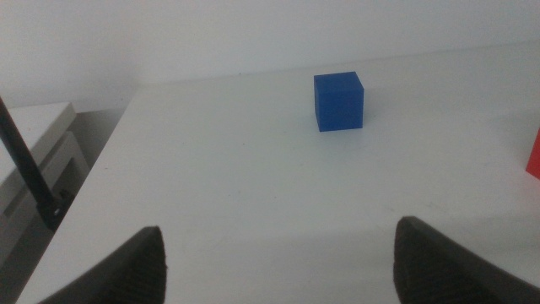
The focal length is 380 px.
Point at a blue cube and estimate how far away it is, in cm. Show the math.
Pixel: (338, 87)
Opposite edges: (336, 74), (342, 129)
Size in the image = sqrt((342 - 336)^2 + (129 - 74)^2) = 55 px
Real size ≈ 6.6 cm
Distance = focal length * real size / size in the image = 380 * 6.6 / 55 = 45.6 cm
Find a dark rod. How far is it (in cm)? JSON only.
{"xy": [13, 143], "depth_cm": 44.3}
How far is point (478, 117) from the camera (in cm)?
43.4
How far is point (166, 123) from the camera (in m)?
0.518
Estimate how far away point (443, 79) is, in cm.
52.6
